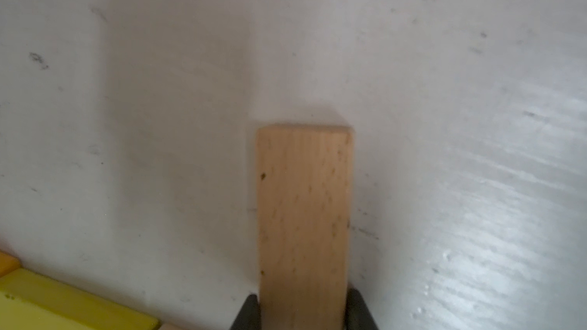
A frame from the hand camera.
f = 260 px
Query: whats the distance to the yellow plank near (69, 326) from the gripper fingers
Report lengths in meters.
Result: Roughly 0.103m.
